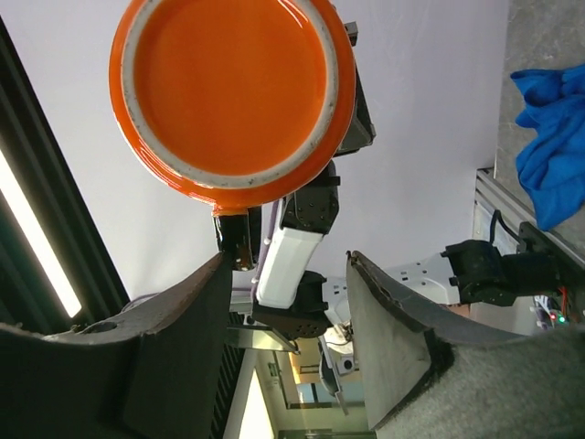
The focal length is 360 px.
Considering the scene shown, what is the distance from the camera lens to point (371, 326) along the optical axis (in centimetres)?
10.0

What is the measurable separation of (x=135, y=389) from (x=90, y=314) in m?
2.790

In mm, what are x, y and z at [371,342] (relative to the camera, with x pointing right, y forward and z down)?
(22, 100, 34)

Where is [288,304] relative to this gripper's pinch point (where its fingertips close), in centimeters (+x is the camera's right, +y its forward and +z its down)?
(-0.4, 37.4, 10.5)

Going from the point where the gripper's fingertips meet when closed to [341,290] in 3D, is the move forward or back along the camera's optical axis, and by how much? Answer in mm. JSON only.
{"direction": "forward", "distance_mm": 398}

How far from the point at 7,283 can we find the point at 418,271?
2095 millimetres

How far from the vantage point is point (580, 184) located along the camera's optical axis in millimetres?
429

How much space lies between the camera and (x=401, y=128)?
2.430ft

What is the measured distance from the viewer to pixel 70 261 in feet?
7.415

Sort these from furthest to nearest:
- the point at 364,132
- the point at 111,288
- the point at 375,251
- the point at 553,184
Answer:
the point at 111,288
the point at 375,251
the point at 553,184
the point at 364,132

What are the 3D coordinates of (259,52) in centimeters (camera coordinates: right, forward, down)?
(-1.0, 11.2, -5.3)

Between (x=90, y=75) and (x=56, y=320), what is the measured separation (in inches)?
74.14

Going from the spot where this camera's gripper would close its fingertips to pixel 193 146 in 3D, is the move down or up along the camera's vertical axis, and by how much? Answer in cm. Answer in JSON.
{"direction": "up", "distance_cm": 4.0}

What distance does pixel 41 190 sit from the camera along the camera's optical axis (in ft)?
6.807

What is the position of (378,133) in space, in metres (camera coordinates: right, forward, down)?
(0.181, 0.747, -0.184)

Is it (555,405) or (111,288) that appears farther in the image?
(111,288)

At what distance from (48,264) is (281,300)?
2072 millimetres

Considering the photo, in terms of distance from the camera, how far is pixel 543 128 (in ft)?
1.539

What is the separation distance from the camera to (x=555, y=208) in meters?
0.489

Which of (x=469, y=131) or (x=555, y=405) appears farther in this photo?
(x=469, y=131)

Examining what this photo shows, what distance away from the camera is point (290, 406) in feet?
17.544

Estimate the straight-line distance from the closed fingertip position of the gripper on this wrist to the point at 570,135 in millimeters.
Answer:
466

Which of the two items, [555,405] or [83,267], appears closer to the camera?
[555,405]

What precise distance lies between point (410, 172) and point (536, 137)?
30.8cm

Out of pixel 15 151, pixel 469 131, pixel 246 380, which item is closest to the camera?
pixel 469 131

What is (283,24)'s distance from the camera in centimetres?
11.0

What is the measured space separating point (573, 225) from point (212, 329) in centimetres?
53.3
